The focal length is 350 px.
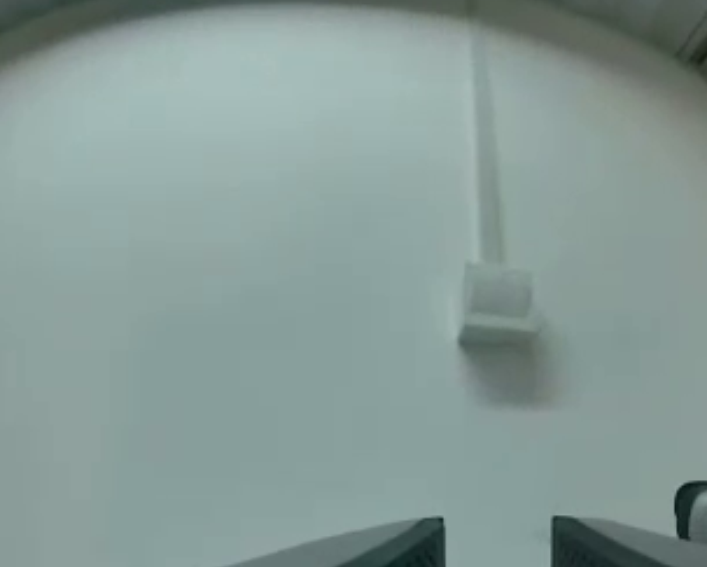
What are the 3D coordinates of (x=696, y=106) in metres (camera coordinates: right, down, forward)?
(0.941, -0.614, 0.695)

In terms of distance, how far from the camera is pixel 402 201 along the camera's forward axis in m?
0.486

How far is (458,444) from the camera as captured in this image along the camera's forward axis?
12.65 inches

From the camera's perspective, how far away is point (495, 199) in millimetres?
479

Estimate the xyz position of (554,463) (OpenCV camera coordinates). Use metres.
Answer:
(0.200, 0.190, 0.295)

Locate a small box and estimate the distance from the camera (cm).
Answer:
[498,306], 34.9 cm

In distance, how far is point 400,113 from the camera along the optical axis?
0.588m

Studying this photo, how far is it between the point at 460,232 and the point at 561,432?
0.284 meters

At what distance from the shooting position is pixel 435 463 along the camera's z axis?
316mm

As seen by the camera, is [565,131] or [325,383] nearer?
[325,383]

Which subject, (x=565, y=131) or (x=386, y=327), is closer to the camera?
(x=386, y=327)

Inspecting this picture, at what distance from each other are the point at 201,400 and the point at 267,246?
0.193 m

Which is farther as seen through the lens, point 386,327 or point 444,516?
point 386,327

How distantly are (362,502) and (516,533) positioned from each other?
158 millimetres

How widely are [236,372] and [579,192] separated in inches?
21.46

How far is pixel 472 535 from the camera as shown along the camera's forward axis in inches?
10.79

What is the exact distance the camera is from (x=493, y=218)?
0.462m

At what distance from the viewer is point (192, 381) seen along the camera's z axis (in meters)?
0.389
